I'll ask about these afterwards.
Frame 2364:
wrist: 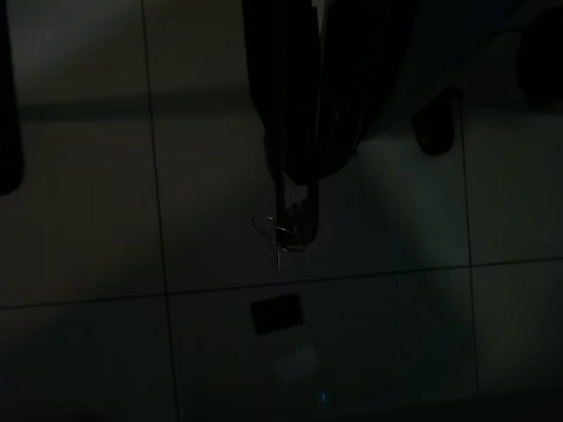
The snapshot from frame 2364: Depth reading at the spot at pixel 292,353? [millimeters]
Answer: 695 mm
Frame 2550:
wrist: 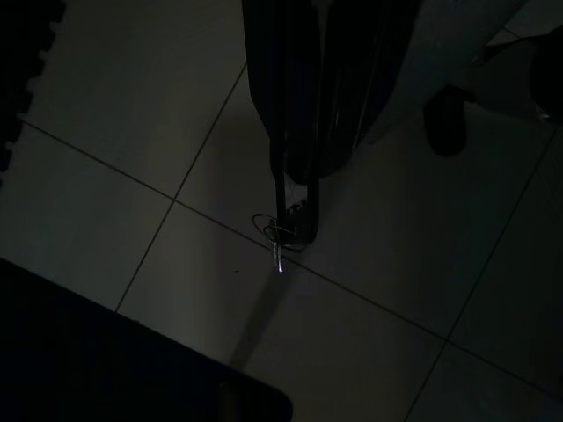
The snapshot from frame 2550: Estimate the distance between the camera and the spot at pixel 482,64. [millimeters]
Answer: 479 mm
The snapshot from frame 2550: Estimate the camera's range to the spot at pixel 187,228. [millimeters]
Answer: 681 mm
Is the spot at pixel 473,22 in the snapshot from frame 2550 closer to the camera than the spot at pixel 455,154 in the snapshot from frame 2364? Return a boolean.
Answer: True
